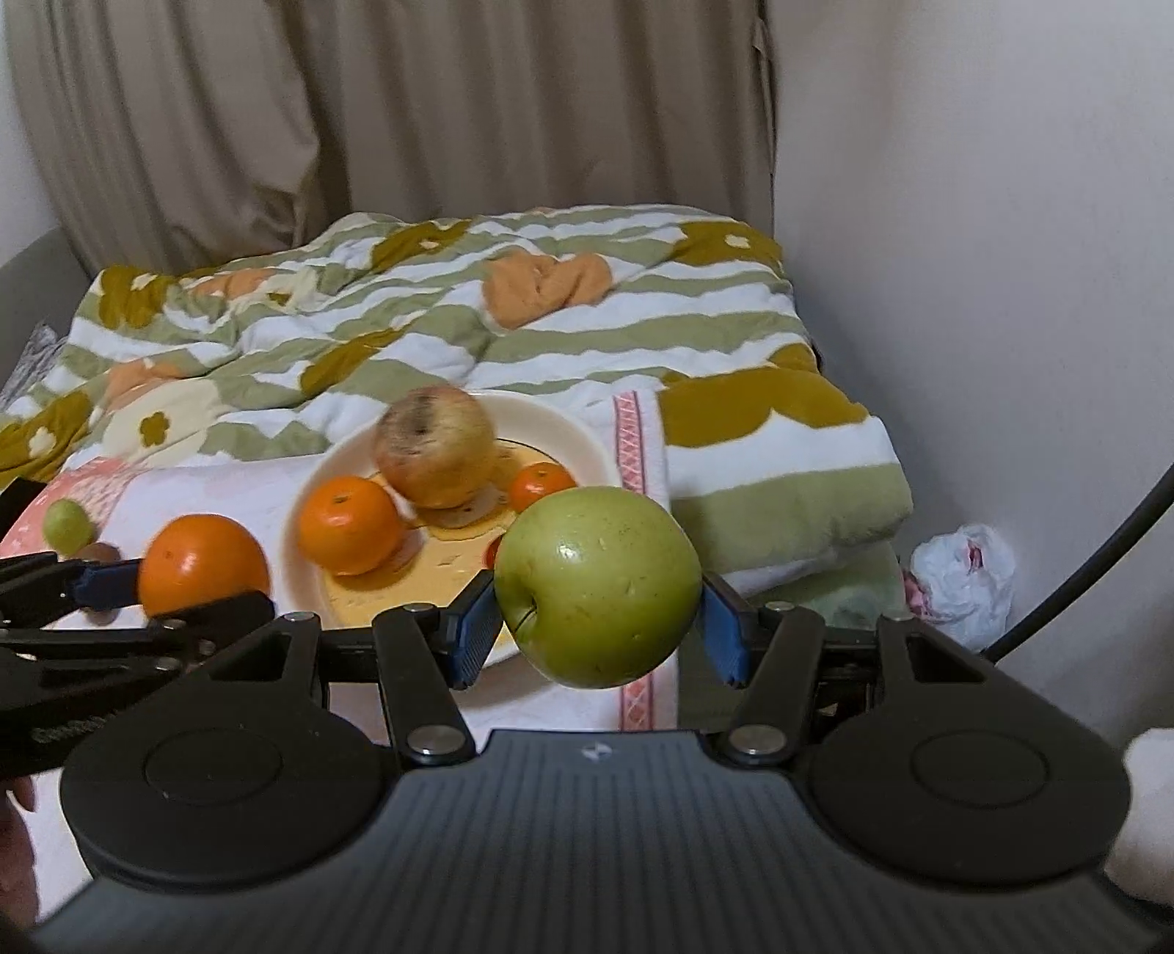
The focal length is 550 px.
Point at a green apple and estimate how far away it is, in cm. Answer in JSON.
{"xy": [596, 577], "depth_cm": 11.4}
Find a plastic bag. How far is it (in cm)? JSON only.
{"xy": [963, 571], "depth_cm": 53.4}
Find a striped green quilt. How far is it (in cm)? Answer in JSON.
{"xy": [271, 356], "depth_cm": 82.9}
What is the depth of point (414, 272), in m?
1.007
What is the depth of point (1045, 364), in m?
0.423
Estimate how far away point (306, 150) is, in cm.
103.8
